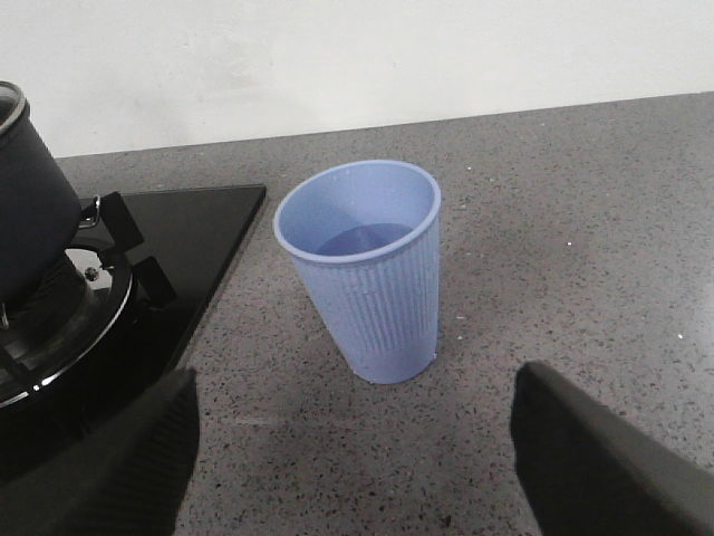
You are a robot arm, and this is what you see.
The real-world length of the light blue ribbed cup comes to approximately 12 cm.
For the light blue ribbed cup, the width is 7 cm.
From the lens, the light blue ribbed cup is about 31 cm away.
